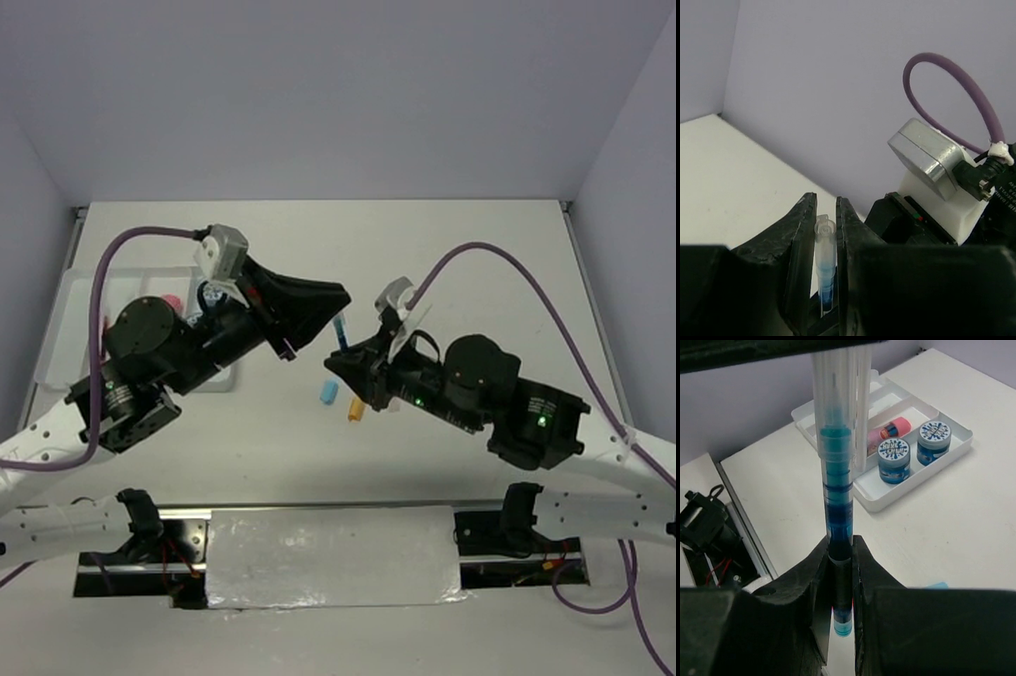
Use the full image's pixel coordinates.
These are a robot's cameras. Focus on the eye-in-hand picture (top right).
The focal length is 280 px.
Is the blue pen seen at (825, 271) less than 0.02 m from the gripper's fingertips? True or false?

False.

